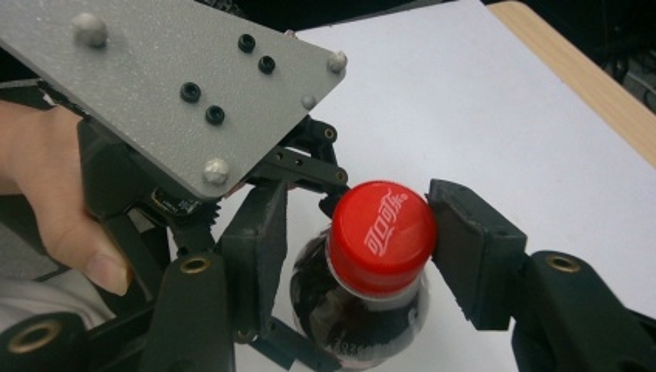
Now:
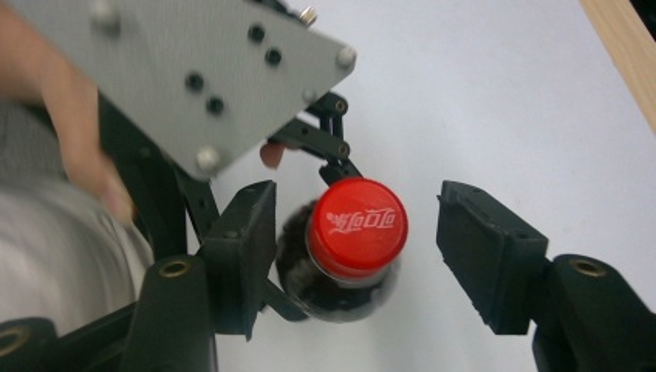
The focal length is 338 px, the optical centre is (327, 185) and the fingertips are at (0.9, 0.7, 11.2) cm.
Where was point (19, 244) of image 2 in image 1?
out of view
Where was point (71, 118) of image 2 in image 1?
[48, 185]
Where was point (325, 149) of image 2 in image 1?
[323, 179]
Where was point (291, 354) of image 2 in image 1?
out of view
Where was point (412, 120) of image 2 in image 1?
[393, 157]
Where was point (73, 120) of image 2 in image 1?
[50, 186]
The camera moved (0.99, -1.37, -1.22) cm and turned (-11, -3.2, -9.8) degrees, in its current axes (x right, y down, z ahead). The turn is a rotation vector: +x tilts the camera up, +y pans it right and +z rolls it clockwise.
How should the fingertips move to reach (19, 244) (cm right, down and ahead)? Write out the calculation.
Match in image 1: out of view, so can't triangulate
Depth by eye ≈ 24.3 cm
Right of the camera ≈ -22.4 cm
Down from the camera ≈ 4.3 cm
Offset = (right, down, depth) - fingertips = (-22.4, 4.3, 24.3) - (0.9, 0.7, 11.2) = (-23.3, 3.6, 13.1) cm
Between the fingers? no
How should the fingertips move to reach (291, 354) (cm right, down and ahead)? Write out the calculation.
Match in image 1: out of view, so can't triangulate
Depth by eye ≈ 27.0 cm
Right of the camera = (x - centre x) * depth / focal length = (291 - 327) * 27.0 / 338 = -2.9 cm
Down from the camera = (y - centre y) * depth / focal length = (354 - 185) * 27.0 / 338 = 13.5 cm
Offset = (right, down, depth) - fingertips = (-2.9, 13.5, 27.0) - (0.9, 0.7, 11.2) = (-3.8, 12.8, 15.8) cm
Between the fingers? no
